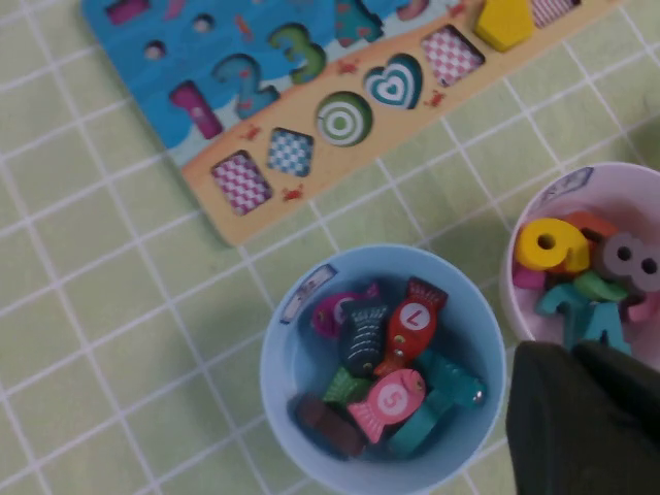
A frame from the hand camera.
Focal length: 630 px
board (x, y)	(310, 191)
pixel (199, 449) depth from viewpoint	338 millimetres
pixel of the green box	not in this picture
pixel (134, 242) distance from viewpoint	359 millimetres
